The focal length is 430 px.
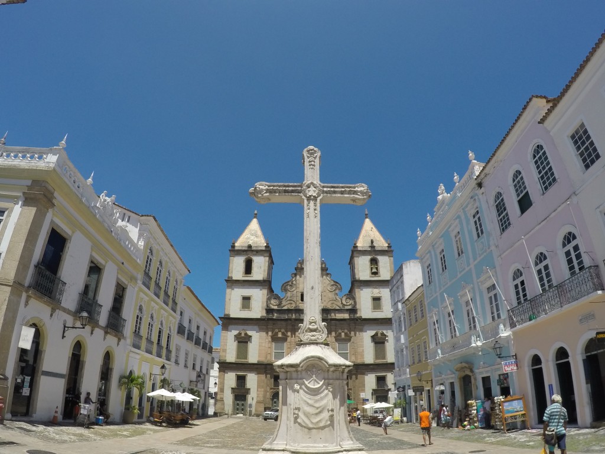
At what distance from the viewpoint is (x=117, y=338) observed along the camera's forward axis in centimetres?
1977

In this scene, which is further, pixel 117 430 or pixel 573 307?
pixel 117 430

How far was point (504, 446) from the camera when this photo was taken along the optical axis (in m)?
11.9

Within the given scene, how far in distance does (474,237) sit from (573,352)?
796 cm

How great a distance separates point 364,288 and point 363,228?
827 centimetres

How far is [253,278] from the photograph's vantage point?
4712cm

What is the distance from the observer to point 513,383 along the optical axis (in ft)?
53.3

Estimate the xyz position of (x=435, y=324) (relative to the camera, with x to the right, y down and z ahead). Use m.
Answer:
(7.57, 5.55, 24.56)

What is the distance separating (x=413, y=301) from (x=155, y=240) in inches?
700

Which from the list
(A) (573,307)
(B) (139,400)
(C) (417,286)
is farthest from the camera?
(C) (417,286)

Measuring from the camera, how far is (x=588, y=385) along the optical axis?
12008 mm

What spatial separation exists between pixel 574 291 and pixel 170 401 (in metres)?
26.2

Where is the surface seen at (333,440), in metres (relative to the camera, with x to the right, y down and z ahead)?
(0.54, 3.69, 7.46)

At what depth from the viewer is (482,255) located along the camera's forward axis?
742 inches

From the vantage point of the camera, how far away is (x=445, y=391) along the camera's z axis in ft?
74.5

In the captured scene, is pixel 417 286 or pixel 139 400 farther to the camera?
pixel 417 286

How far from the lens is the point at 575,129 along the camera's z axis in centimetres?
1286

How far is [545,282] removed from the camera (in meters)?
14.5

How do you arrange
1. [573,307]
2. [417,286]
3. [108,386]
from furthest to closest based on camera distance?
[417,286] → [108,386] → [573,307]

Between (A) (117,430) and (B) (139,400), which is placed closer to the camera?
(A) (117,430)

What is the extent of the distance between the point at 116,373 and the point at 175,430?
3866 millimetres

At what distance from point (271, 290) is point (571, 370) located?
38.4m

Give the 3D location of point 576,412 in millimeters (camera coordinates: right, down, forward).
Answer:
(8201, 5565, 12891)
